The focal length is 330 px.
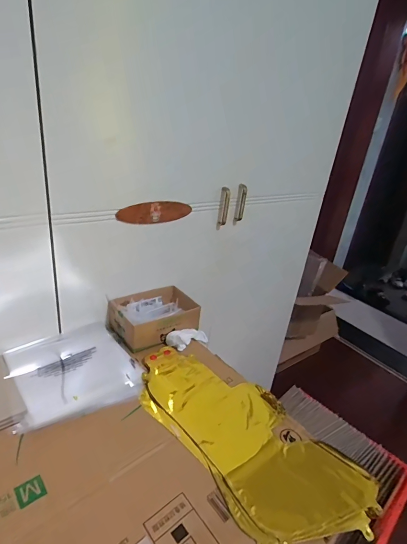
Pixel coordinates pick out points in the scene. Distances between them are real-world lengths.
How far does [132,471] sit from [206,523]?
12.4 cm

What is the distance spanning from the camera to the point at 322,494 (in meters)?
0.497

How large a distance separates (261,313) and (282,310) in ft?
0.357

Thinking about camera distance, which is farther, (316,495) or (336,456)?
(336,456)

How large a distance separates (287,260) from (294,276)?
0.083m

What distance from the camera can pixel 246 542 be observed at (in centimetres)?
41.9

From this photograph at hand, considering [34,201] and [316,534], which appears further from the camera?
[34,201]

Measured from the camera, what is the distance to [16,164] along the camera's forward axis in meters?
0.652

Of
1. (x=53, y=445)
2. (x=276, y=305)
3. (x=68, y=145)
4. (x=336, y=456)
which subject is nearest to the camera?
(x=53, y=445)

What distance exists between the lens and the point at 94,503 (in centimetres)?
43.7

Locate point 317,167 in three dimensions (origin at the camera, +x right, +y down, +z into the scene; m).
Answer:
(0.372, -0.341, 1.065)

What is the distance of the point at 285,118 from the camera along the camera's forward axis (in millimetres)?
982

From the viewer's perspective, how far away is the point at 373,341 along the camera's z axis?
249.3 cm

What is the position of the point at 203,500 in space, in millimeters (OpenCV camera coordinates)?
(0, 319, 455)

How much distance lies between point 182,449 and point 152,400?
110 mm

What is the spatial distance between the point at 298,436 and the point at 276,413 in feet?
0.177

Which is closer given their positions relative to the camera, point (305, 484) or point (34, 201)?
point (305, 484)

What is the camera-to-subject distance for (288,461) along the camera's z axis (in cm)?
53.1

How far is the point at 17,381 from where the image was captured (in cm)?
59.0

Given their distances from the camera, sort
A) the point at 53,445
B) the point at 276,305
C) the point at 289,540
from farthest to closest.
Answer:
1. the point at 276,305
2. the point at 53,445
3. the point at 289,540

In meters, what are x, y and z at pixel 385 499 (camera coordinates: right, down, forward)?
(0.470, 0.586, 0.841)

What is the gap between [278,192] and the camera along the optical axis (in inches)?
45.45

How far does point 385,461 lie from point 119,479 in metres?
0.761
